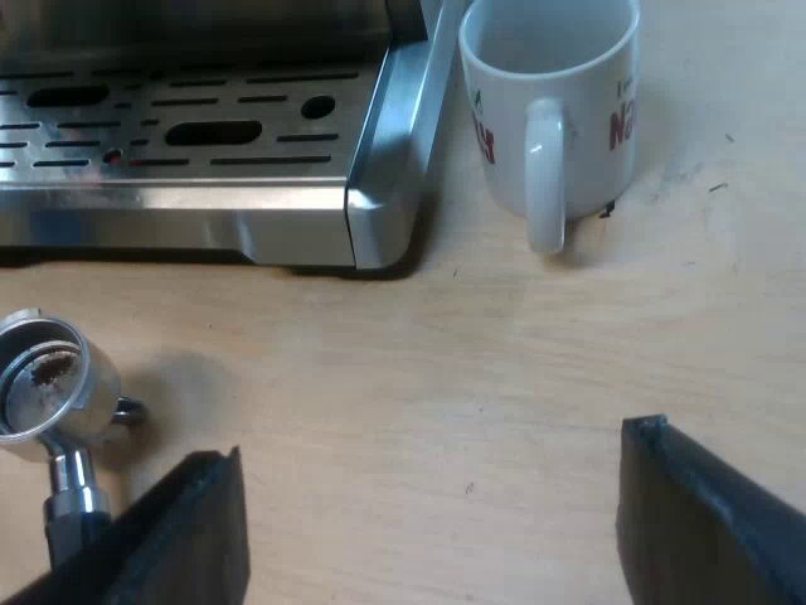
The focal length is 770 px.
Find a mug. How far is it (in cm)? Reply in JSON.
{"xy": [548, 88], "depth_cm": 33.4}
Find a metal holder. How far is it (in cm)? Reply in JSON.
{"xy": [44, 378], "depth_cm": 35.1}
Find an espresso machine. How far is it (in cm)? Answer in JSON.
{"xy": [189, 214], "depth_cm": 39.5}
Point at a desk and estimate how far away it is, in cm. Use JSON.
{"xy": [504, 353], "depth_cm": 36.6}
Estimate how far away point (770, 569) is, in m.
0.075
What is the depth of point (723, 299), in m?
0.359
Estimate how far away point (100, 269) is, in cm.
45.4
